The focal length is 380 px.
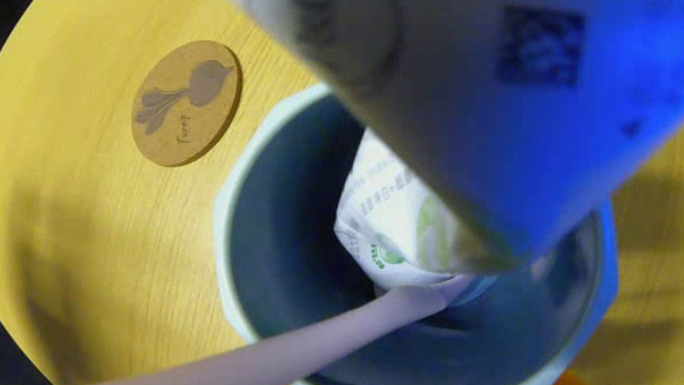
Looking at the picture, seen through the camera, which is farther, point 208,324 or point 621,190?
point 208,324

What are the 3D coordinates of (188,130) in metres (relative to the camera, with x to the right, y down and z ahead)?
(-0.089, -0.037, 0.196)

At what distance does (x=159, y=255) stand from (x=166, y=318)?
1.65 inches

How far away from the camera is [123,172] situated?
0.696ft

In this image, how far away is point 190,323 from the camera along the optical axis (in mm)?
185

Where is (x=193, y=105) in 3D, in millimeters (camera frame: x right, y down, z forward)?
(-89, -54, 197)

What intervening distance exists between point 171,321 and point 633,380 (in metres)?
0.247

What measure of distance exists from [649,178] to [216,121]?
220 mm

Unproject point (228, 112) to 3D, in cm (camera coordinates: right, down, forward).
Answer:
(-6.2, -4.7, 18.9)

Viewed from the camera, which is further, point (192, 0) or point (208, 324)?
point (192, 0)

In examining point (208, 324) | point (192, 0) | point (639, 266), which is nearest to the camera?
point (639, 266)

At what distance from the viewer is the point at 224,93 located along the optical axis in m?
0.192

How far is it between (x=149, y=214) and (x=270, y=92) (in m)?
0.109

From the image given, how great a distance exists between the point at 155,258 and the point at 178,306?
33 millimetres

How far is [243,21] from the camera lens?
0.660ft

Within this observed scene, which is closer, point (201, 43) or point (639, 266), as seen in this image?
point (639, 266)

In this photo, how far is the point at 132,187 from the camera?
0.208 metres

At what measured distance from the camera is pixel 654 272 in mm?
119

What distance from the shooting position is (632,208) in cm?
12.6

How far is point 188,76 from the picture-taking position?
0.663 feet

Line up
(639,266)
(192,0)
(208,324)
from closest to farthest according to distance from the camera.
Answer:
(639,266) < (208,324) < (192,0)

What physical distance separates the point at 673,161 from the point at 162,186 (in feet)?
0.892

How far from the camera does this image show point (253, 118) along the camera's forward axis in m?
0.188
